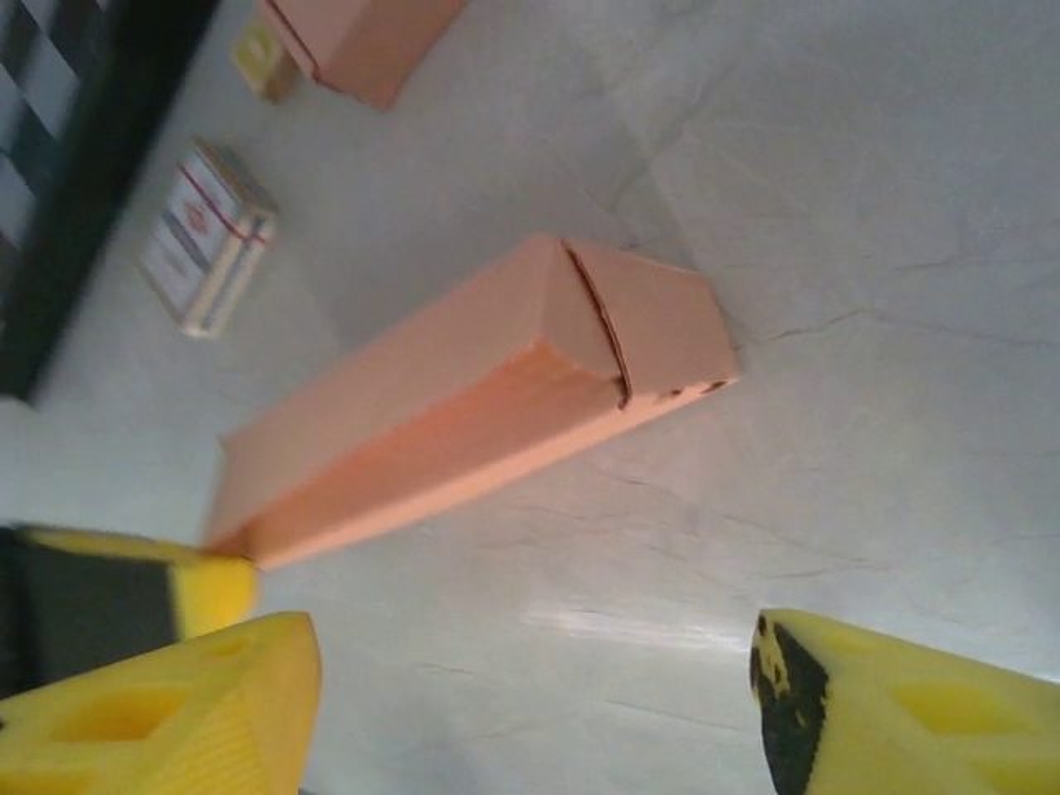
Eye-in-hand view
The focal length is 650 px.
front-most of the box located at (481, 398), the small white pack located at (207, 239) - The box.
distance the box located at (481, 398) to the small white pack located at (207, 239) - 267 millimeters.
